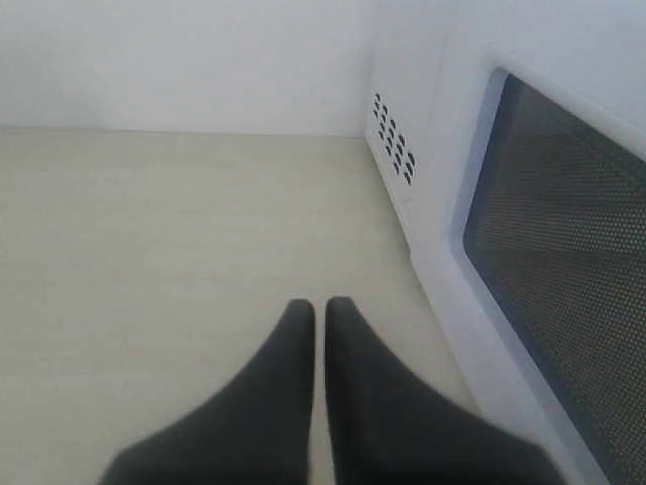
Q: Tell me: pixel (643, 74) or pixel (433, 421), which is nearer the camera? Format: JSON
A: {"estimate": "pixel (433, 421)"}
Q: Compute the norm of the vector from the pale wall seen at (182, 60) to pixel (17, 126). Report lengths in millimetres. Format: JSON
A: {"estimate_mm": 212}
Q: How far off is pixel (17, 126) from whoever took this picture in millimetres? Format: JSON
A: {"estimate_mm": 586}
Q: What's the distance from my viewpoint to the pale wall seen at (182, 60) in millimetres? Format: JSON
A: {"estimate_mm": 560}
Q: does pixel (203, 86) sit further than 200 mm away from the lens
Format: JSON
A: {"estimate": true}
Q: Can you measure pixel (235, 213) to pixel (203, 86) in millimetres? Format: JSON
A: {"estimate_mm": 193}
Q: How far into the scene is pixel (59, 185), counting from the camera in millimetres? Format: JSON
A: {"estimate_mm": 484}
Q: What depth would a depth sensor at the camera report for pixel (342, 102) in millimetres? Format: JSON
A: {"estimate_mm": 602}
